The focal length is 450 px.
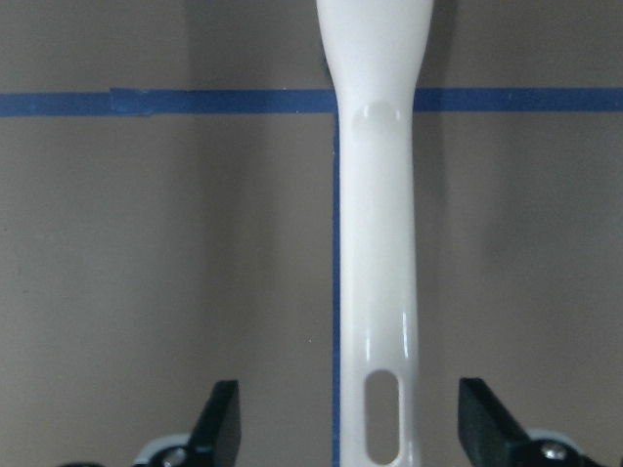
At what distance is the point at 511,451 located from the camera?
112 mm

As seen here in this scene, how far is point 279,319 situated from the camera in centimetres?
21.7

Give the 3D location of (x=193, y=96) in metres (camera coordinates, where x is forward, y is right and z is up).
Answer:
(0.196, -0.051, 0.060)

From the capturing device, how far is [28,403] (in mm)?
230

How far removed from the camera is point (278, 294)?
21.5cm

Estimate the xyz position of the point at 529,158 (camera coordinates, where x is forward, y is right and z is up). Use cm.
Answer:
(19.8, 9.7, 3.3)

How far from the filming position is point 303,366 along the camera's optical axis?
0.729 ft

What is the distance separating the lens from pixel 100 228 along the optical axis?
21.0cm

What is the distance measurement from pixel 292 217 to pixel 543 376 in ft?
0.478

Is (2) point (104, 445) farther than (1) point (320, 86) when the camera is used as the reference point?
Yes

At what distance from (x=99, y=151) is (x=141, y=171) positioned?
0.066 feet

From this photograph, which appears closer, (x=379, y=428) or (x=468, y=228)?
(x=468, y=228)

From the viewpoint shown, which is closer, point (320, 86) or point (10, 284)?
point (320, 86)

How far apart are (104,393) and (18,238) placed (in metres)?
0.086

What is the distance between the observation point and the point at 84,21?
0.190 meters

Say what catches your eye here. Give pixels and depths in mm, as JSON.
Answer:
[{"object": "brush handle", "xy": [379, 243], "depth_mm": 158}]

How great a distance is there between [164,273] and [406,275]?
0.378 feet

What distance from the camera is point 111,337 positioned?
221mm
